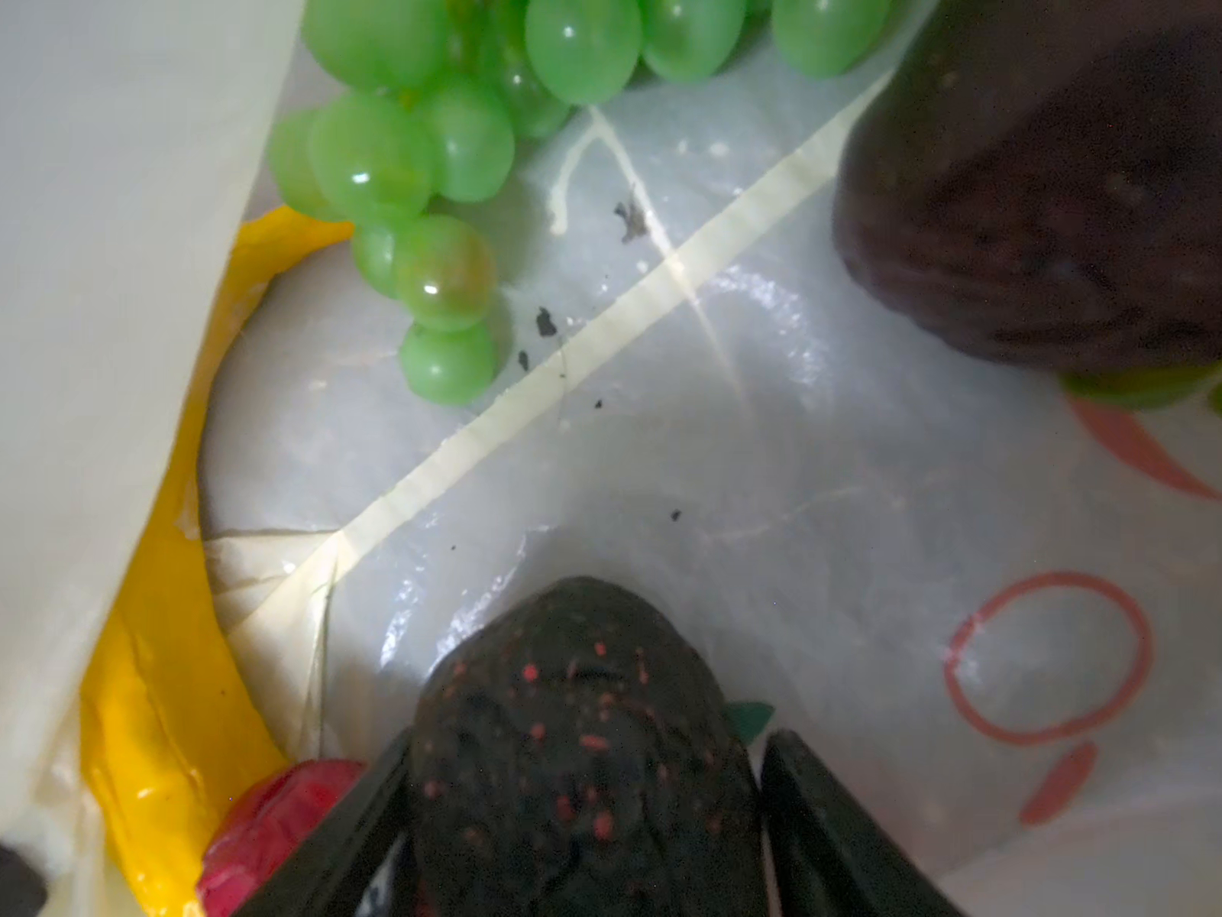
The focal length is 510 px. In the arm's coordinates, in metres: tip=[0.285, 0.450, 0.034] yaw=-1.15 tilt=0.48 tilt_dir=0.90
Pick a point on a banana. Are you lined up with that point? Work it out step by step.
Banana: at (160, 635)
Going straight down, the gripper lands at: (593, 753)
Error right in the image ≈ -0.097 m
Error up in the image ≈ 0.014 m
Image right, in the arm's axes = (cos(yaw), sin(yaw)) = (cos(-1.15), sin(-1.15)) = (0.408, -0.913)
Image up, in the arm's axes = (-sin(yaw), cos(yaw)) = (0.913, 0.408)
Move = error right × image right + error up × image up = -0.097 × (0.408, -0.913) + 0.014 × (0.913, 0.408) = (-0.027, 0.094) m
Goal = tip + move = (0.285, 0.450) + (-0.027, 0.094) = (0.258, 0.544) m
Distance to move = √((-0.027)² + 0.094²) = 0.098 m
Lined up (within 0.02 m)? 0.098 ≥ 0.02, so no
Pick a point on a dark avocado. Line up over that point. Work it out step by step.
Dark avocado: at (580, 682)
Going straight down, the gripper lands at: (593, 753)
Error right in the image ≈ 0.002 m
Error up in the image ≈ 0.020 m
Image right, in the arm's axes = (cos(yaw), sin(yaw)) = (cos(-1.15), sin(-1.15)) = (0.408, -0.913)
Image up, in the arm's axes = (-sin(yaw), cos(yaw)) = (0.913, 0.408)
Move = error right × image right + error up × image up = 0.002 × (0.408, -0.913) + 0.020 × (0.913, 0.408) = (0.019, 0.006) m
Goal = tip + move = (0.285, 0.450) + (0.019, 0.006) = (0.304, 0.456) m
Distance to move = √(0.019² + 0.006²) = 0.01992 m
Already lined up (within 0.02 m)? 0.01992 < 0.02, so yes
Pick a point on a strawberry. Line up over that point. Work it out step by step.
Strawberry: at (270, 811)
Going straight down, the gripper lands at: (593, 753)
Error right in the image ≈ -0.062 m
Error up in the image ≈ -0.013 m
Image right, in the arm's axes = (cos(yaw), sin(yaw)) = (cos(-1.15), sin(-1.15)) = (0.408, -0.913)
Image up, in the arm's axes = (-sin(yaw), cos(yaw)) = (0.913, 0.408)
Move = error right × image right + error up × image up = -0.062 × (0.408, -0.913) + (-0.013) × (0.913, 0.408) = (-0.037, 0.051) m
Goal = tip + move = (0.285, 0.450) + (-0.037, 0.051) = (0.248, 0.501) m
Distance to move = √((-0.037)² + 0.051²) = 0.063 m
Already lined up (within 0.02 m)? 0.063 ≥ 0.02, so no
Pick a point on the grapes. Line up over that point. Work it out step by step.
Grapes: at (406, 151)
Going straight down, the gripper lands at: (593, 753)
Error right in the image ≈ -0.026 m
Error up in the image ≈ 0.096 m
Image right, in the arm's axes = (cos(yaw), sin(yaw)) = (cos(-1.15), sin(-1.15)) = (0.408, -0.913)
Image up, in the arm's axes = (-sin(yaw), cos(yaw)) = (0.913, 0.408)
Move = error right × image right + error up × image up = -0.026 × (0.408, -0.913) + 0.096 × (0.913, 0.408) = (0.077, 0.063) m
Goal = tip + move = (0.285, 0.450) + (0.077, 0.063) = (0.362, 0.513) m
Distance to move = √(0.077² + 0.063²) = 0.099 m
Already lined up (within 0.02 m)? 0.099 ≥ 0.02, so no
